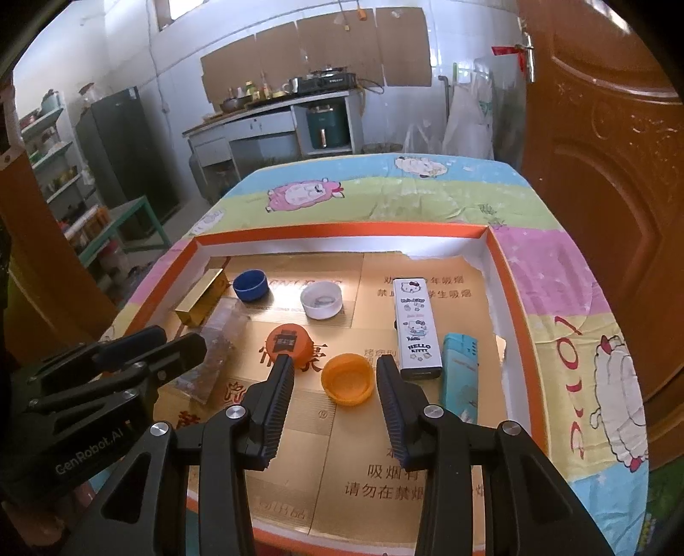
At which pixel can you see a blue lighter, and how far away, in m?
(460, 368), 0.136 m

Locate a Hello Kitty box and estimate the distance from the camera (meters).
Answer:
[415,326], 0.159 meters

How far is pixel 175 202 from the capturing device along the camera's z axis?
2.310 metres

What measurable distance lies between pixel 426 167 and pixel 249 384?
0.403m

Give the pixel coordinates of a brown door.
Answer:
[599, 170]

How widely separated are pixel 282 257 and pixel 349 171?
235 mm

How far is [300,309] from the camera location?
0.200m

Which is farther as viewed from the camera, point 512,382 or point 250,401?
point 512,382

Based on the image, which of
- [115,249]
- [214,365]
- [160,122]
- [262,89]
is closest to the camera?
[214,365]

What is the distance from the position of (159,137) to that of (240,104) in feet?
4.466

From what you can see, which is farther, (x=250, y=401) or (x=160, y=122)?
(x=160, y=122)

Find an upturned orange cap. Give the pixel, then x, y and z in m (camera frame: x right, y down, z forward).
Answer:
(347,378), at (0.006, 0.050, 0.149)

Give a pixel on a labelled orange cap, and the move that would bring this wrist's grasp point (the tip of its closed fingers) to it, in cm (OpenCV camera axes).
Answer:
(288, 342), offset (-3.2, -0.5, 3.6)

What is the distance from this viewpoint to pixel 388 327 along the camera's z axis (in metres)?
0.177

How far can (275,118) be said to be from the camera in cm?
128.7

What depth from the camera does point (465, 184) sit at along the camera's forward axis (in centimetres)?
32.8

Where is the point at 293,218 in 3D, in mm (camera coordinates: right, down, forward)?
(-55, -93, 317)

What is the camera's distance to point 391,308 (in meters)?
0.188

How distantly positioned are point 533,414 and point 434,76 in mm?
2022

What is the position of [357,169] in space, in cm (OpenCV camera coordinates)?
(3.3, -20.7, 40.8)

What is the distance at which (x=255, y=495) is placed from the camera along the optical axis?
4.37 inches

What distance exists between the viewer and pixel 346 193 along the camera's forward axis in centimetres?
34.3
